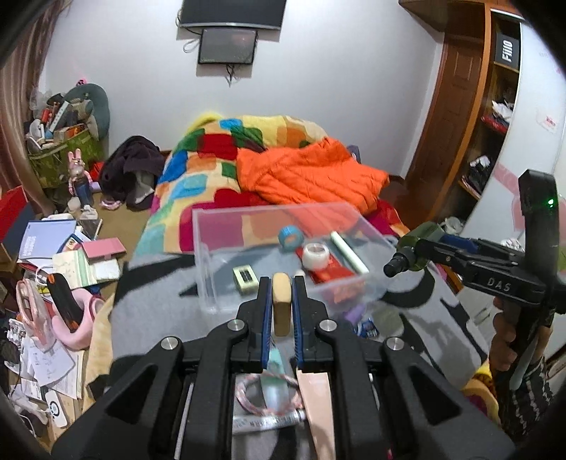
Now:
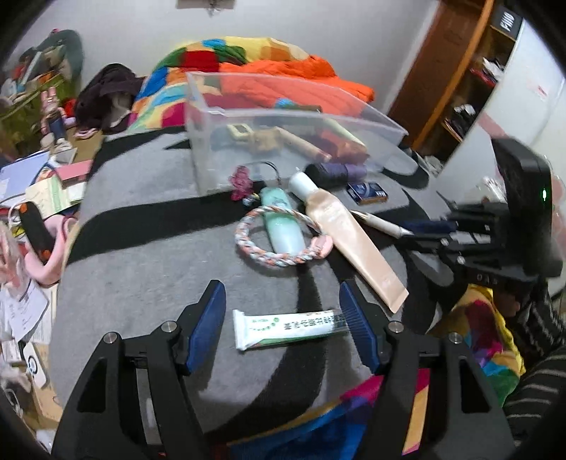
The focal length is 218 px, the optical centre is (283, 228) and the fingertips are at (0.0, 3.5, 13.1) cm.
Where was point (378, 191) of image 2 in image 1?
[370, 330]
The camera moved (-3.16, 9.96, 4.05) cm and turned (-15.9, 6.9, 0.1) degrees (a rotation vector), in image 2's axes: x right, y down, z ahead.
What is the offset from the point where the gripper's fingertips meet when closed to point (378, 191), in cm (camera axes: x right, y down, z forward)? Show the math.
In image 1: (370, 330)
Lens distortion: too large to triangulate
Depth by eye ≈ 23.2 cm
Right of the camera ≈ 11.0 cm
Down from the camera ≈ -4.3 cm
From the fingertips = (right, down, depth) − fingertips = (11.0, -4.3, 23.2) − (0.0, 3.5, 13.1) = (11.0, -7.8, 10.1) cm
Between the fingers? no
